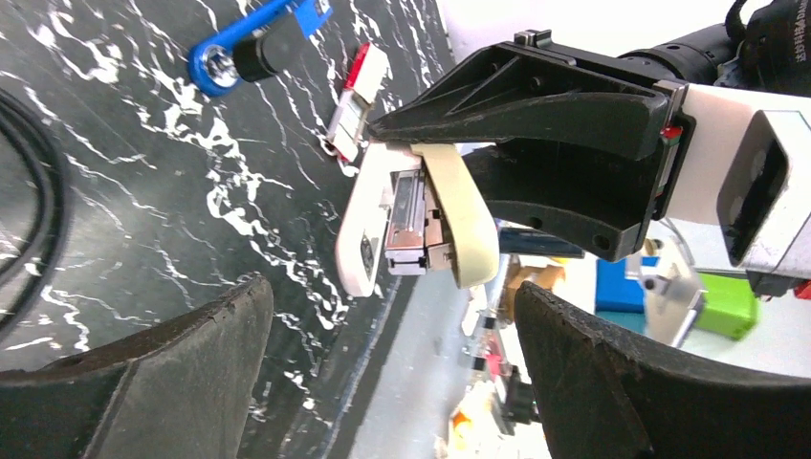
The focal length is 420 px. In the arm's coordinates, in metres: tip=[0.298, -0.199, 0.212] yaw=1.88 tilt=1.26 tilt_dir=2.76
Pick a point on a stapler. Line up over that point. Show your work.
Stapler: pixel (418, 220)
Where the gripper would land: (363, 280)
Offset right in the picture ≈ 0.019 m
Offset up in the picture ≈ 0.022 m
Picture right, in the arm's axes = (cos(yaw), sin(yaw)) = (cos(1.88), sin(1.88)) = (-0.304, 0.953)
Picture up, in the arm's axes = (-sin(yaw), cos(yaw)) = (-0.953, -0.304)
Move = offset right × picture right + offset up × picture up = 0.019 × (-0.304, 0.953) + 0.022 × (-0.953, -0.304) = (-0.027, 0.011) m
Target = tip + move = (0.298, -0.199) + (-0.027, 0.011) = (0.271, -0.188) m
Length of the move = √((-0.027)² + 0.011²) = 0.029 m
Lined up before moving (within 0.02 m)? 0.029 ≥ 0.02, so no
